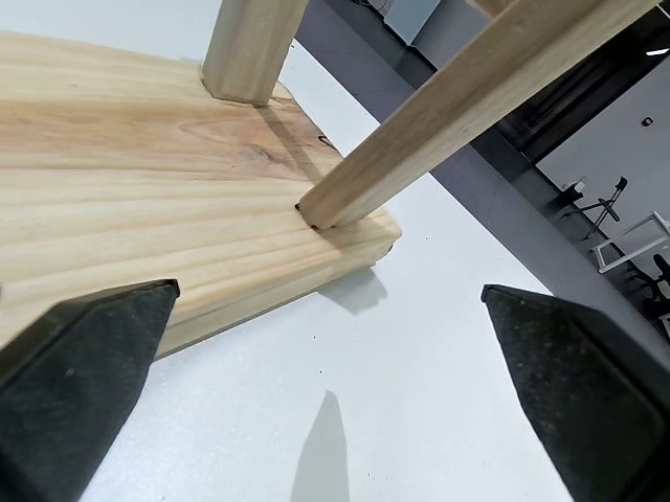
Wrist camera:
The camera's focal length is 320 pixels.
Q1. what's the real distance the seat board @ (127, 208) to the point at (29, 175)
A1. 2.9 centimeters

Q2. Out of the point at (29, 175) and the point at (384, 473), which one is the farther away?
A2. the point at (384, 473)

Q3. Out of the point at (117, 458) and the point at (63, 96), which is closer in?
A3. the point at (117, 458)

